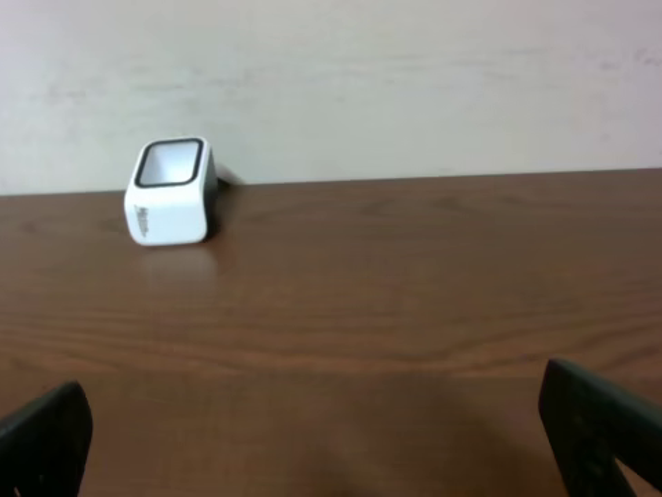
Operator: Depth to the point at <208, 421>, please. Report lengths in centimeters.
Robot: 29.0 centimeters.
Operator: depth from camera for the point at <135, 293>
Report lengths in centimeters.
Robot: 41.7 centimeters.
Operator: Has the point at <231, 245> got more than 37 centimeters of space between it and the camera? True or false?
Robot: True.
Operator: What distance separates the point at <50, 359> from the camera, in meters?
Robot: 0.345 meters.
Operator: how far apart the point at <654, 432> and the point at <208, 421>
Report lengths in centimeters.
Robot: 27.1 centimeters.
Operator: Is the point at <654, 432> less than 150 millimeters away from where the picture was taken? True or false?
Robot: True.
